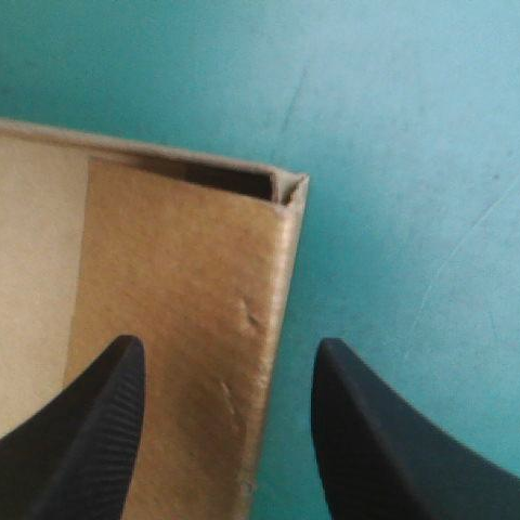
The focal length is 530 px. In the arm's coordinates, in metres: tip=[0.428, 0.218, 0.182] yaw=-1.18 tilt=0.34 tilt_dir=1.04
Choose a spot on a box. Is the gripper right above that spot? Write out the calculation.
Box: pixel (36, 243)
Going straight down, the gripper lands at: (273, 293)
Error right in the picture ≈ -0.103 m
Error up in the picture ≈ 0.016 m
Picture right, in the arm's axes = (cos(yaw), sin(yaw)) = (cos(-1.18), sin(-1.18)) = (0.381, -0.925)
Picture up, in the arm's axes = (-sin(yaw), cos(yaw)) = (0.925, 0.381)
Move = error right × picture right + error up × picture up = -0.103 × (0.381, -0.925) + 0.016 × (0.925, 0.381) = (-0.024, 0.101) m
Target = tip + move = (0.428, 0.218) + (-0.024, 0.101) = (0.404, 0.319) m
Length of the move = √((-0.024)² + 0.101²) = 0.104 m
Lined up (within 0.02 m)? 0.104 ≥ 0.02, so no
